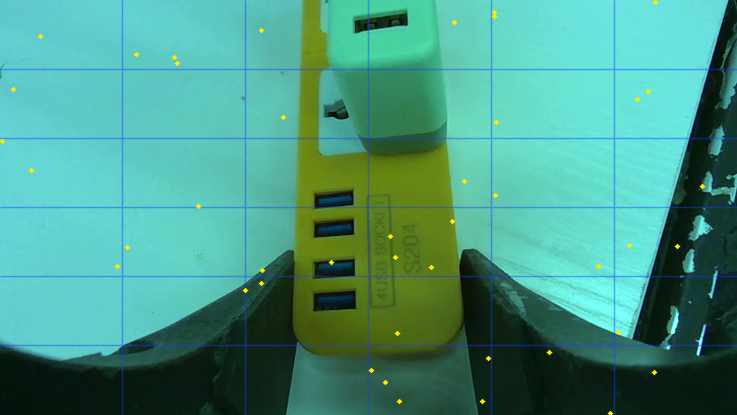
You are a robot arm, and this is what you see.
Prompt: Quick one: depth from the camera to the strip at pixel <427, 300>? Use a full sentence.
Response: The distance from the camera to the strip at pixel <427, 300> is 12.1 cm.

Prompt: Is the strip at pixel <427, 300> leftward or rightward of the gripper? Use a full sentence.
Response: With the gripper as reference, the strip at pixel <427, 300> sits to the right.

